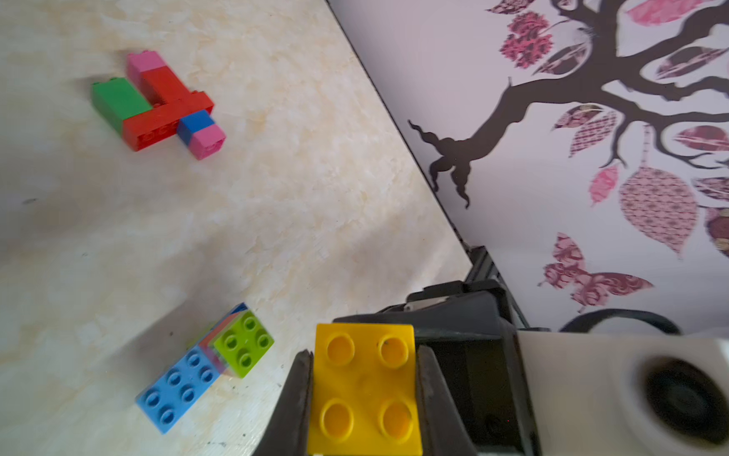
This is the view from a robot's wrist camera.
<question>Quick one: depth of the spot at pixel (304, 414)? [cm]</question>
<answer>7.0 cm.</answer>
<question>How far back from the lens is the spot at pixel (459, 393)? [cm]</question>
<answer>14.4 cm.</answer>
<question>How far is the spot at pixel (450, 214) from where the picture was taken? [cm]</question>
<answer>74.5 cm.</answer>
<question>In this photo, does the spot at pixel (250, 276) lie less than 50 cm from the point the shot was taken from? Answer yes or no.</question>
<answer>Yes.</answer>
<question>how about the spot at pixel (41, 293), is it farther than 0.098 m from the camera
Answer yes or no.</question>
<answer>Yes.</answer>
